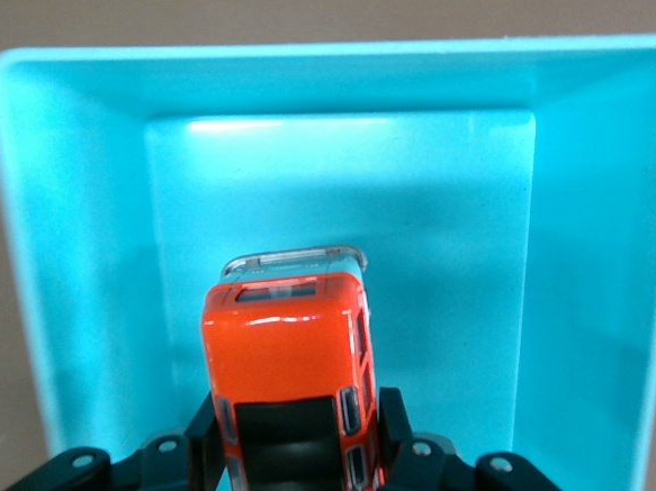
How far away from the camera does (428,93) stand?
0.197 meters

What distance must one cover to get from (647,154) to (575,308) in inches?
3.19

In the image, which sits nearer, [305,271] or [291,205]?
[305,271]

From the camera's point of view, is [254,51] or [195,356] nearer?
[254,51]

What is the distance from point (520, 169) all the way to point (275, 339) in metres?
0.184

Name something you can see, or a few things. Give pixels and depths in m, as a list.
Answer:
- box floor (448, 262): 0.251 m
- bus (290, 363): 0.120 m

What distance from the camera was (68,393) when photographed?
19.0 cm

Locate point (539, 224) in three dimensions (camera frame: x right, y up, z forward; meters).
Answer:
(0.117, 0.012, 0.238)

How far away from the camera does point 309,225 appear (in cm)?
24.8

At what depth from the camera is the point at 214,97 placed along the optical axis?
195 millimetres

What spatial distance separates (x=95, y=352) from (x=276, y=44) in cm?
18.0

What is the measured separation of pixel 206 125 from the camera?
23.9cm

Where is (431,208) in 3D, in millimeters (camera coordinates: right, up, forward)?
(58, 21, 245)

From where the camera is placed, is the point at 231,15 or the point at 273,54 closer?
the point at 273,54

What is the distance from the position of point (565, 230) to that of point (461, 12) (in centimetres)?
12.6

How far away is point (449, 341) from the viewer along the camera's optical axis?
261mm

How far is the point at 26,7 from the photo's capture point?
9.05 inches

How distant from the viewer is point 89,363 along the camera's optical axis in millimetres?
203
